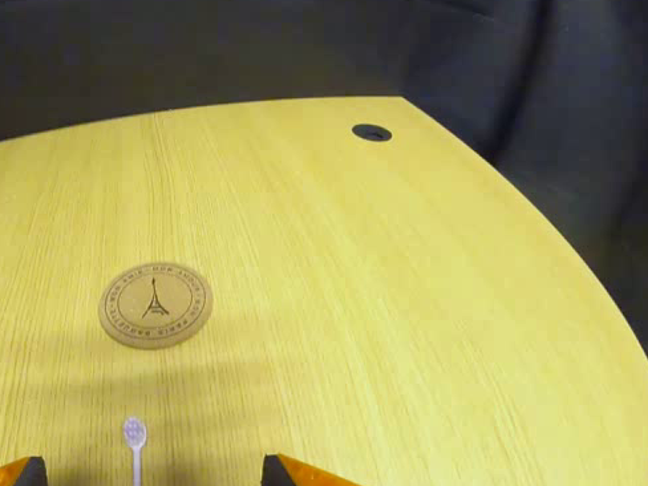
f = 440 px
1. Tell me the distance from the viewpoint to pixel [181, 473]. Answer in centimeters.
Roughly 20.8 cm.
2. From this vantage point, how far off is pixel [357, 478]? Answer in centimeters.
Roughly 22.7 cm.
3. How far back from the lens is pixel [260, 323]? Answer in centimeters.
Roughly 30.8 cm.
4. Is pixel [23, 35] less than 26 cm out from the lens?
No.
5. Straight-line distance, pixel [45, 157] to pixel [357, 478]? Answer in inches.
Roughly 21.4 in.
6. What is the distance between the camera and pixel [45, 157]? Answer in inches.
Roughly 18.4 in.
